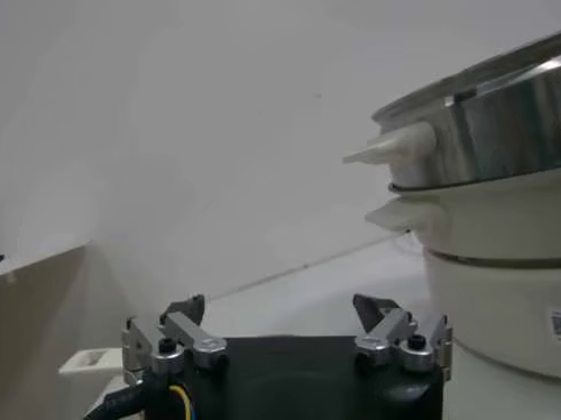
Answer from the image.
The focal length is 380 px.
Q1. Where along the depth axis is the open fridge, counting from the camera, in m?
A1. I don't see any open fridge in this image.

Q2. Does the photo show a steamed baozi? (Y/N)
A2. N

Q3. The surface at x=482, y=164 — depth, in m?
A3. about 0.250 meters

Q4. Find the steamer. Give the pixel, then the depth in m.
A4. x=514, y=115, 0.229 meters

